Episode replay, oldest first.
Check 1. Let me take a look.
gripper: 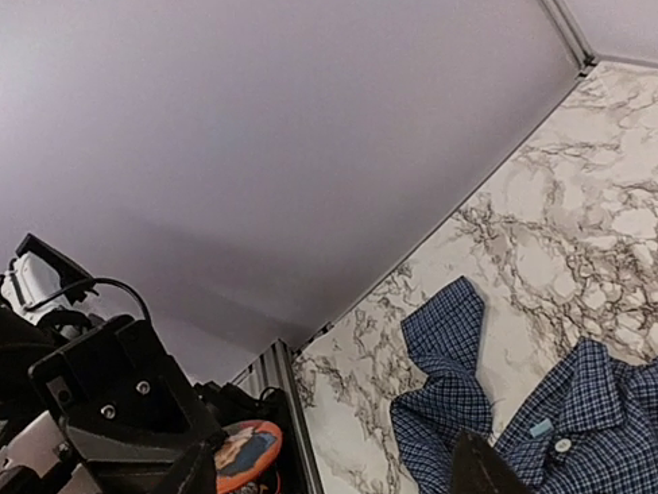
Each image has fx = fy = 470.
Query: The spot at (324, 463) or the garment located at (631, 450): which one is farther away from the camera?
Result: Looks like the spot at (324, 463).
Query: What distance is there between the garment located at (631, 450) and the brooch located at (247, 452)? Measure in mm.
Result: About 258 mm apart.
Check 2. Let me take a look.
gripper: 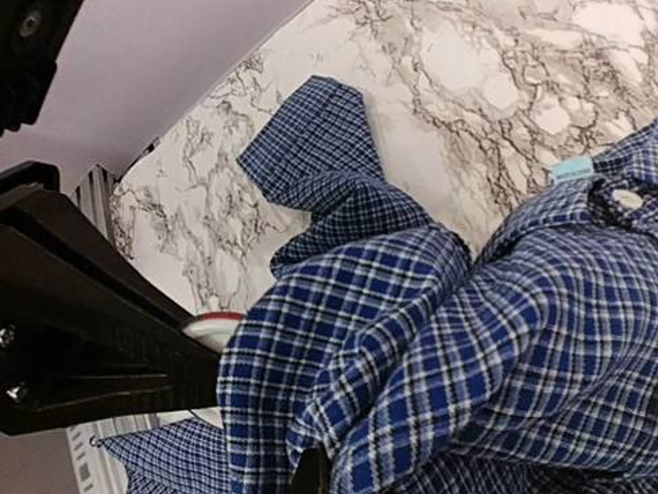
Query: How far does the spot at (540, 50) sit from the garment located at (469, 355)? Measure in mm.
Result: roughly 286 mm
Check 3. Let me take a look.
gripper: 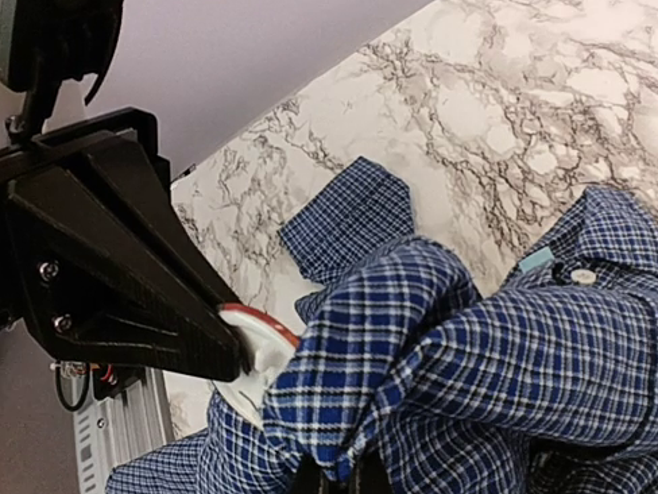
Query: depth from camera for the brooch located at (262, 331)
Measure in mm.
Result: Its depth is about 107 mm.
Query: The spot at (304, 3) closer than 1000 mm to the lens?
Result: Yep.
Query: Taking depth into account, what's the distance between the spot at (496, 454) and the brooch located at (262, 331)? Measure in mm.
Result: Around 75 mm, point to point.
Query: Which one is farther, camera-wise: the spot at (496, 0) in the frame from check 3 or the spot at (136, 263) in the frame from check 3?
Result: The spot at (496, 0) in the frame from check 3 is the farther one.
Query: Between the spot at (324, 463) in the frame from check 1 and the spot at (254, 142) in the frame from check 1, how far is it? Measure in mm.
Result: approx 438 mm
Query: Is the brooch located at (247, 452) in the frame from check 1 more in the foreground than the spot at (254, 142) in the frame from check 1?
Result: Yep.
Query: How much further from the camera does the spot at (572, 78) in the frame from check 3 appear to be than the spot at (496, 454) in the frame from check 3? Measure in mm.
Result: Approximately 228 mm.
